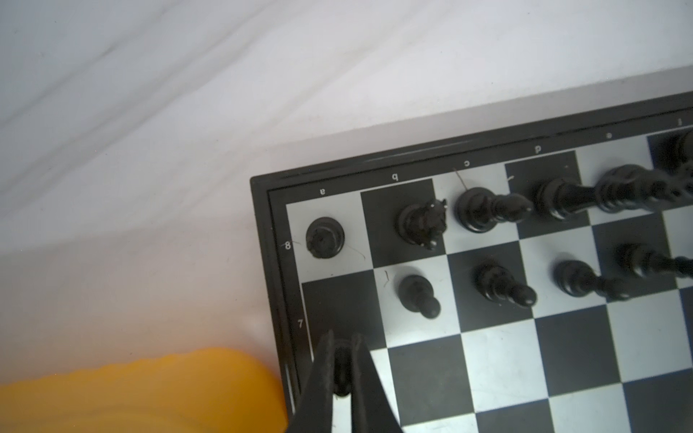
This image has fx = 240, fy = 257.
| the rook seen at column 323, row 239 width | 1.8 cm |
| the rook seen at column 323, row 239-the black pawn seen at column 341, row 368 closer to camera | the black pawn |
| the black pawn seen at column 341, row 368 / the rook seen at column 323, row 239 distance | 4.7 cm |
